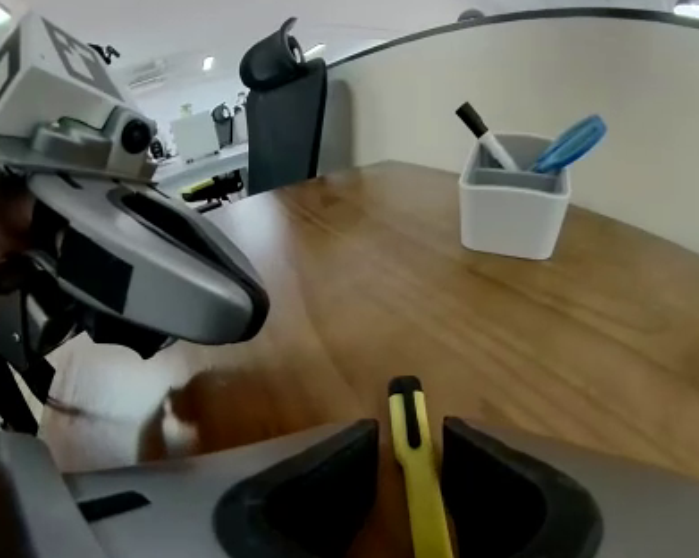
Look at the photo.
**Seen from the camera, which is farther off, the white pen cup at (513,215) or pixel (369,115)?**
pixel (369,115)

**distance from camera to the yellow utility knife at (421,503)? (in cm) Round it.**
9 centimeters

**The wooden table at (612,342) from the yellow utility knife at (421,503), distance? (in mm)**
144 millimeters

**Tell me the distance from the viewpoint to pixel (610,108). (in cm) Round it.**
20 centimeters

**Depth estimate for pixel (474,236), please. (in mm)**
216 millimeters

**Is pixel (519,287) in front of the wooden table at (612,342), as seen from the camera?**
nope

